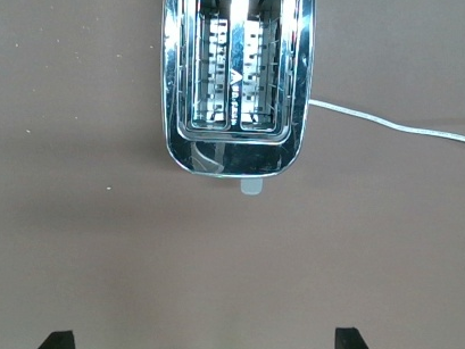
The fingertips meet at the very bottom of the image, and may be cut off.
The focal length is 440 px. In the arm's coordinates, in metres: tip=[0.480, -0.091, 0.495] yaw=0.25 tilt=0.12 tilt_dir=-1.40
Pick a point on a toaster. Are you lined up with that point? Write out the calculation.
Toaster: at (238, 74)
Where the gripper would land: (224, 164)
Error right in the picture ≈ 0.016 m
Error up in the picture ≈ 0.094 m
Picture right, in the arm's axes = (cos(yaw), sin(yaw)) = (cos(0.25), sin(0.25)) = (0.969, 0.247)
Picture up, in the arm's axes = (-sin(yaw), cos(yaw)) = (-0.247, 0.969)
Move = error right · picture right + error up · picture up = 0.016 · (0.969, 0.247) + 0.094 · (-0.247, 0.969) = (-0.008, 0.095) m
New position = tip + move = (0.480, -0.091) + (-0.008, 0.095) = (0.472, 0.004) m
Length of the move = √((-0.008)² + 0.095²) = 0.095 m
Lined up (within 0.02 m)? 0.095 ≥ 0.02, so no
